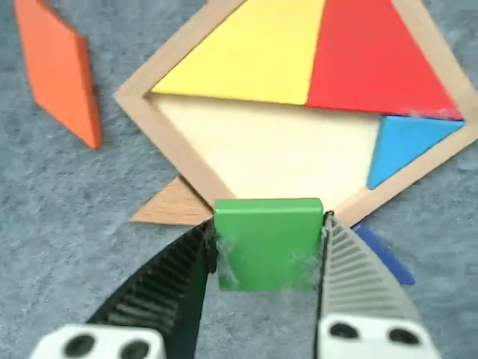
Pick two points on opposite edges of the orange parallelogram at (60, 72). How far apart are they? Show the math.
True span ≈ 2.7 cm
Endpoints: (29, 79), (90, 67)
Span in pixels = √((90 − 29)² + (79 − 67)²) = 62 px
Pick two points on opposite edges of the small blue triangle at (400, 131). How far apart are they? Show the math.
True span ≈ 2.3 cm
Endpoints: (389, 116), (417, 156)
Span in pixels = √((417 − 389)² + (156 − 116)²) = 49 px
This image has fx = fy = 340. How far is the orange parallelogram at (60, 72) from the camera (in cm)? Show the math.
Depth = focal length × true span ÷ span in pixels = 340 × 2.7 ÷ 62 = 14.8 cm
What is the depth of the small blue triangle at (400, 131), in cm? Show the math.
Depth = focal length × true span ÷ span in pixels = 340 × 2.3 ÷ 49 = 16.0 cm
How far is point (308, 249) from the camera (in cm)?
13.1
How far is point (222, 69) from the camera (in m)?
0.145
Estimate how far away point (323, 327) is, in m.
0.074
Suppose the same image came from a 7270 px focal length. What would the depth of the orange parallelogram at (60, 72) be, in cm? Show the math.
Depth = focal length × true span ÷ span in pixels = 7270 × 2.7 ÷ 62 = 316.6 cm
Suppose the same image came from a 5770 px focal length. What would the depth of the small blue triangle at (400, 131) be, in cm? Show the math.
Depth = focal length × true span ÷ span in pixels = 5770 × 2.3 ÷ 49 = 270.8 cm
